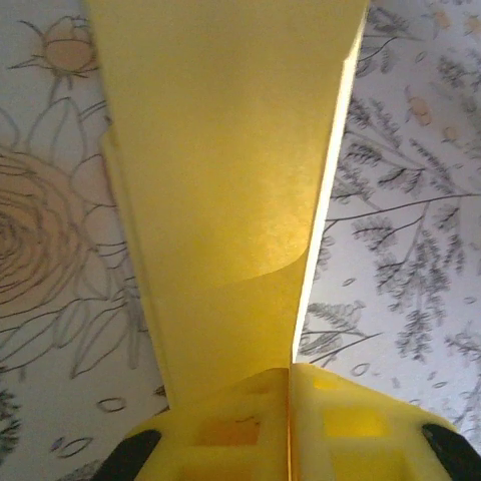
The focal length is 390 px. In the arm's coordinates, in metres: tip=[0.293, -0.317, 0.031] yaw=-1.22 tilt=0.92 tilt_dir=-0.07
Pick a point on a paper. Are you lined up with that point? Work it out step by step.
Paper: pixel (225, 190)
Spot straight below the gripper: (266, 384)
Offset right in the picture ≈ -0.017 m
Offset up in the picture ≈ 0.051 m
Picture right, in the arm's axes = (cos(yaw), sin(yaw)) = (cos(-1.22), sin(-1.22)) = (0.344, -0.939)
Picture up, in the arm's axes = (-sin(yaw), cos(yaw)) = (0.939, 0.344)
Move = offset right × picture right + offset up × picture up = -0.017 × (0.344, -0.939) + 0.051 × (0.939, 0.344) = (0.042, 0.034) m
New position = tip + move = (0.293, -0.317) + (0.042, 0.034) = (0.335, -0.283) m
Distance to move = √(0.042² + 0.034²) = 0.054 m
Lined up (within 0.02 m)? 0.054 ≥ 0.02, so no
